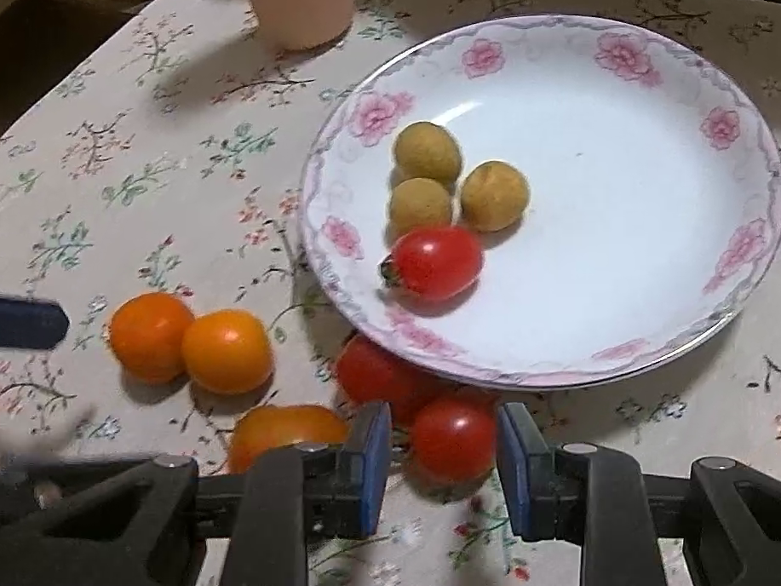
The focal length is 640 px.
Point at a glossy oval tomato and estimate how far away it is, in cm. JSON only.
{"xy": [433, 265], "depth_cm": 21.4}
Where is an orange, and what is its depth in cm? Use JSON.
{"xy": [148, 326], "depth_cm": 22.1}
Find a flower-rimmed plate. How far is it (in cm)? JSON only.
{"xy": [655, 219], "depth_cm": 23.7}
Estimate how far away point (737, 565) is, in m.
0.063
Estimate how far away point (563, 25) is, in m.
0.274
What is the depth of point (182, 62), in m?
0.359
